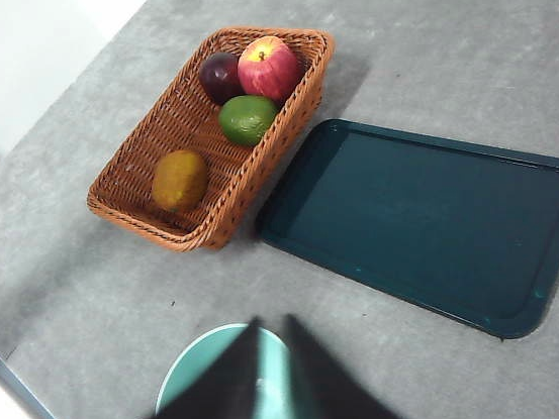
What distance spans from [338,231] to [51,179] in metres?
0.462

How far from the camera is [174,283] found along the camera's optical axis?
47.6 cm

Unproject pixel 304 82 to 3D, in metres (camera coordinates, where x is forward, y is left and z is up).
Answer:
(0.475, -0.026, 0.131)

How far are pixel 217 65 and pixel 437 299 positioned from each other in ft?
1.156

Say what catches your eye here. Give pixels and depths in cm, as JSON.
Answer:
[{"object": "red apple", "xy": [269, 68], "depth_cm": 48.8}, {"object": "brown wicker basket", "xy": [144, 196], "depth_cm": 54.6}, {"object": "green fruit", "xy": [249, 117], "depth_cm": 48.1}, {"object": "dark purple fruit", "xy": [220, 76], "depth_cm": 53.0}, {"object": "golden oval fruit", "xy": [180, 180], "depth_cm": 47.8}, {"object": "plate", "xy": [426, 223], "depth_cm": 40.0}]

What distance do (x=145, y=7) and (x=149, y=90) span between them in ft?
0.835

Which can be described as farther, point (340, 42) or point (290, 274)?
point (340, 42)

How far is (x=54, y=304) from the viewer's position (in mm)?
525

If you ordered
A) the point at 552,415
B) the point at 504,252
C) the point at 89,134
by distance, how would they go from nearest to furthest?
1. the point at 552,415
2. the point at 504,252
3. the point at 89,134

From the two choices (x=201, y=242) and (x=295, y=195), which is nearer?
(x=201, y=242)

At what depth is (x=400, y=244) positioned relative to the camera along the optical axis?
398 millimetres

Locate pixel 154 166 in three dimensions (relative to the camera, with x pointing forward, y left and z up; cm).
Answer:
(55.4, 15.3, 5.3)

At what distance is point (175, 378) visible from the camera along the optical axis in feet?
1.172

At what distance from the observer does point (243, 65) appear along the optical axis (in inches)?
19.85

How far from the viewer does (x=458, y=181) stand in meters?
0.411

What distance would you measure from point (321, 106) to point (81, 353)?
1.238ft

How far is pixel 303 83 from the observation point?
1.554ft

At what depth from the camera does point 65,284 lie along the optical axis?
53.6cm
